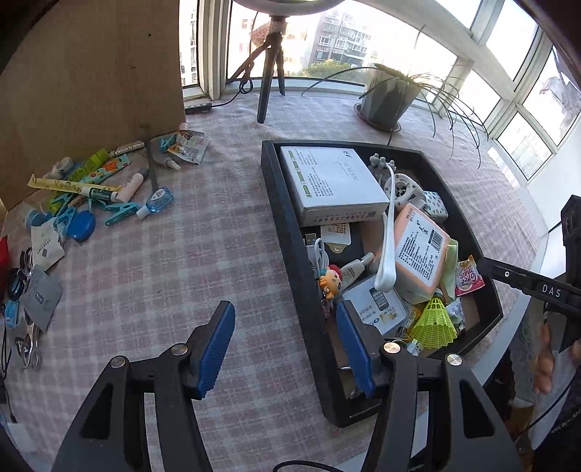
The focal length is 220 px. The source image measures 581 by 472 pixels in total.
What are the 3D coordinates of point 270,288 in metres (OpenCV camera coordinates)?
(-0.019, 0.047, 0.245)

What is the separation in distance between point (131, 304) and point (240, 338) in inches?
5.32

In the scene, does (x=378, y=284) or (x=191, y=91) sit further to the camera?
(x=191, y=91)

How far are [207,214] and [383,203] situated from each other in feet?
0.74

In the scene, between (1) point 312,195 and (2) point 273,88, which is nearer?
(1) point 312,195

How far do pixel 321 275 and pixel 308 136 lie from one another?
0.953ft

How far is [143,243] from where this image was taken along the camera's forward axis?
0.24m

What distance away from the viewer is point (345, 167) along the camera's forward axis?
0.943ft

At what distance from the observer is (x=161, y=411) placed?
0.146 feet

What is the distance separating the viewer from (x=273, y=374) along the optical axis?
20.3 cm

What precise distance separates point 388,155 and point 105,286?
486mm

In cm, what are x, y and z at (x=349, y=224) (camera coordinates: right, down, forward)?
(8.2, -2.9, 28.5)

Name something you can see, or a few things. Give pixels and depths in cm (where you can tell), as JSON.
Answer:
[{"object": "orange pack", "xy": [422, 255], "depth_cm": 23.9}, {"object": "yellow-green shuttlecock", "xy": [436, 321], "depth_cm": 20.1}, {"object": "white box", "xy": [332, 181], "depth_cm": 26.5}, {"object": "coffee sachet", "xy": [468, 277], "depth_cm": 27.7}, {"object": "black tray", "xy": [291, 232], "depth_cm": 22.6}, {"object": "ring-light tripod", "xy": [270, 65]}]

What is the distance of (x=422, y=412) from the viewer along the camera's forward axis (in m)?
0.19

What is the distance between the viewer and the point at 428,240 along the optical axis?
251 mm

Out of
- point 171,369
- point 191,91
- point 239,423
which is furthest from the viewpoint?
point 191,91

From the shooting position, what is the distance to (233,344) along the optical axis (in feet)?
0.69

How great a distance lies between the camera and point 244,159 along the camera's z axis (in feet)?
1.08
